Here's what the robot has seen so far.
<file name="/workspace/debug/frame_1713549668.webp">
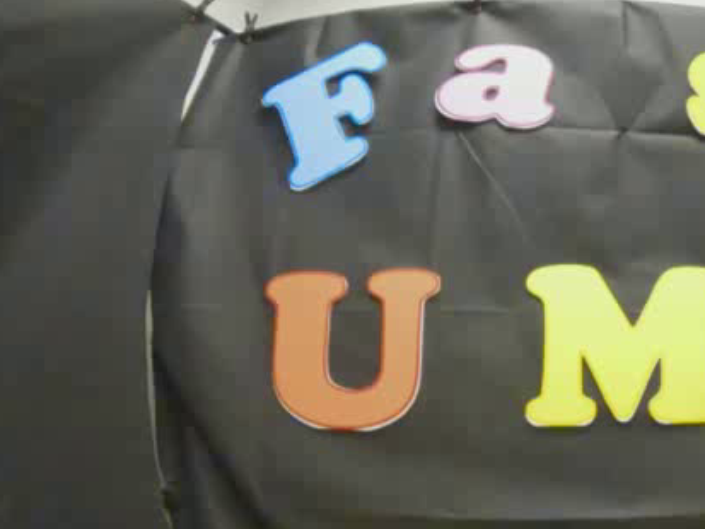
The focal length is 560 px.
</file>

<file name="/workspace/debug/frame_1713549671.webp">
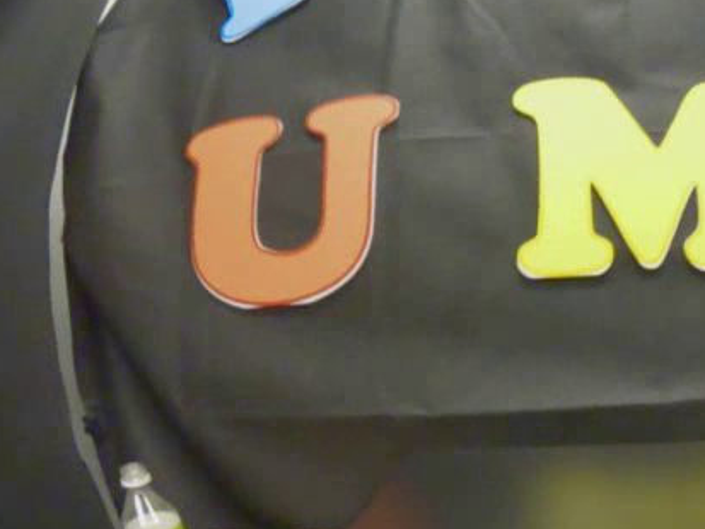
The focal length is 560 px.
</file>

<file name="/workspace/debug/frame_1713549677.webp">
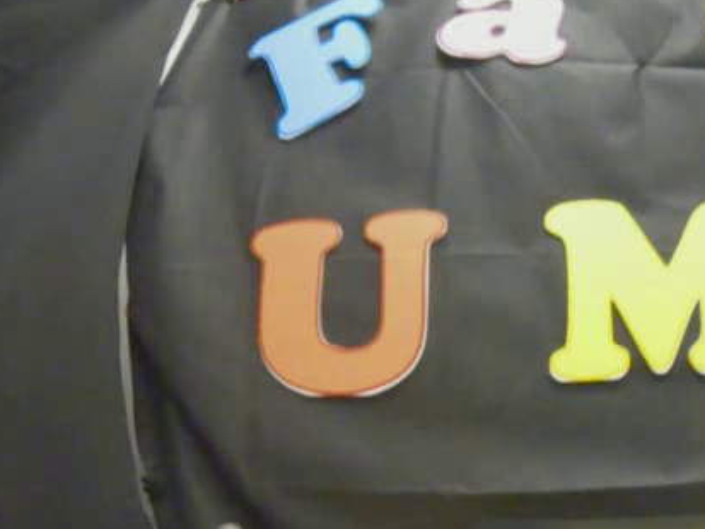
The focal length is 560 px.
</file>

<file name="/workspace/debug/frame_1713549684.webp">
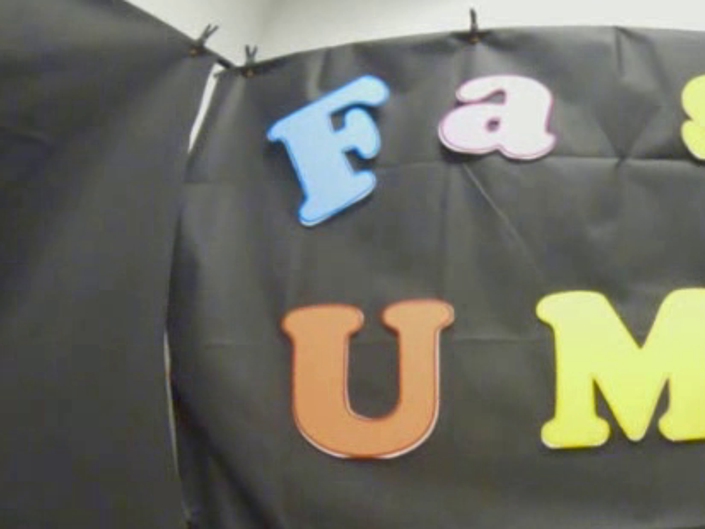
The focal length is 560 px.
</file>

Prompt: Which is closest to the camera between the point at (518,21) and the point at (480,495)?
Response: point at (480,495)

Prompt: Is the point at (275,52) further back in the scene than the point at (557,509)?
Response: yes

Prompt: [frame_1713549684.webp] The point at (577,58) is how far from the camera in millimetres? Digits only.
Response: 1125

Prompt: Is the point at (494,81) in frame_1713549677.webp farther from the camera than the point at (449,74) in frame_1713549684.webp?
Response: no

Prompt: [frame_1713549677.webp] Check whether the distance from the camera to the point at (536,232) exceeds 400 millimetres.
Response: yes

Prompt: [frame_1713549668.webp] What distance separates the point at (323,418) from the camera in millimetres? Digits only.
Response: 925

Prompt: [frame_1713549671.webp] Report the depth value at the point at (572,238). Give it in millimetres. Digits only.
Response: 610

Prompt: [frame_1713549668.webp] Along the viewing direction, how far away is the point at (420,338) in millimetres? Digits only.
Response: 924

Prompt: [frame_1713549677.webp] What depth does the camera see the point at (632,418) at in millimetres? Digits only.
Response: 638

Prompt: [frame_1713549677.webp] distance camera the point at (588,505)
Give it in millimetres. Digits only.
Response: 610

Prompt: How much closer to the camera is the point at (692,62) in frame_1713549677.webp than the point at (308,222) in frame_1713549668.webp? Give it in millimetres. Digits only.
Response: 271

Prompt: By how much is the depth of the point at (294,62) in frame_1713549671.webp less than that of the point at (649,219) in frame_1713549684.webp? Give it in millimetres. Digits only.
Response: 129

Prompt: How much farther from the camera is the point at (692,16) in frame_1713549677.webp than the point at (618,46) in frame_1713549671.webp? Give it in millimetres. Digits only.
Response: 192

